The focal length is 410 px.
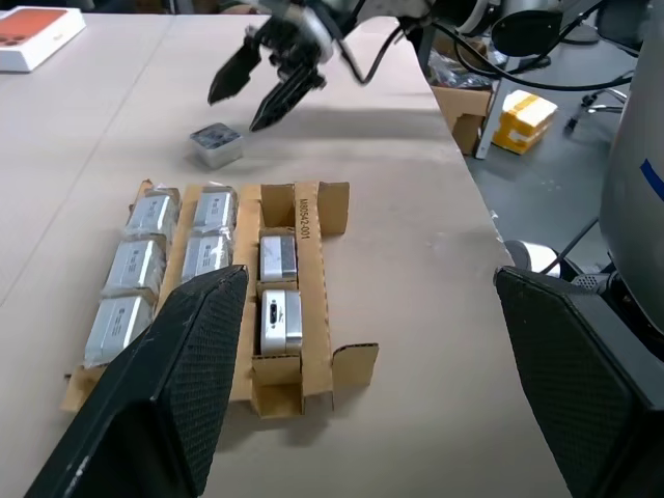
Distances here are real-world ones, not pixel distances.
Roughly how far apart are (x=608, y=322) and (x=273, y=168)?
362 millimetres

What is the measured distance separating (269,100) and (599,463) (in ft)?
1.248

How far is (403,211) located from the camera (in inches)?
14.42

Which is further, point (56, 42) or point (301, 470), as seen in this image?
point (56, 42)

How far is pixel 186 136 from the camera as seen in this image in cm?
44.1

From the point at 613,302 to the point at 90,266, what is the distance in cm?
43.1

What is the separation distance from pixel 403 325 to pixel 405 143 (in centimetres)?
23.4

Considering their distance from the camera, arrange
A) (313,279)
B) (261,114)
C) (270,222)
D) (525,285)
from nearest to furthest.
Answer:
(525,285)
(313,279)
(270,222)
(261,114)

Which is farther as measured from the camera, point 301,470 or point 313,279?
point 313,279

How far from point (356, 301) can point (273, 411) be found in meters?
0.097

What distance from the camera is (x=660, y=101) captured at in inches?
9.39

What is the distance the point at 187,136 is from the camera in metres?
0.441

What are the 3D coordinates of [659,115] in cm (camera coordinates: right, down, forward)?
(19.6, -8.2, 23.9)

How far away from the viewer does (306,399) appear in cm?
24.5

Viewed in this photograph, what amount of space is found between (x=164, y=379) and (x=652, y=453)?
7.1cm

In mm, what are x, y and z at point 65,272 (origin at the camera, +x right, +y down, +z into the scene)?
(-201, 14, 307)

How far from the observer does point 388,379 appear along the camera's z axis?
0.836 feet

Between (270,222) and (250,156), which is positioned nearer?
(270,222)

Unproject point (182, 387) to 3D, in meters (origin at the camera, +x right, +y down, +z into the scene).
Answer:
(-0.023, 0.021, 0.064)

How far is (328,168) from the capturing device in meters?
0.405

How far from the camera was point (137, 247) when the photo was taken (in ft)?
0.859

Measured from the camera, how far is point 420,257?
0.328m

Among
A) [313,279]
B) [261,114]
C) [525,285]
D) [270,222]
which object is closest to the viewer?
[525,285]
